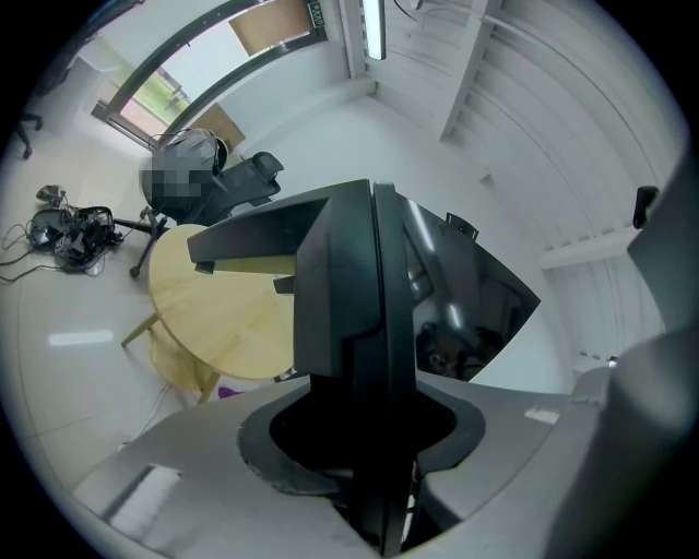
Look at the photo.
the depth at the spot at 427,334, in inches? 27.6
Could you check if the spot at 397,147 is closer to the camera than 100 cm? No
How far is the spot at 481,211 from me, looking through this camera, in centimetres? 124.0
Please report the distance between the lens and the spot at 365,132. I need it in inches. 56.7
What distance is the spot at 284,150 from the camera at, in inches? 59.2
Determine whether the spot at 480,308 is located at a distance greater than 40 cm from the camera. Yes
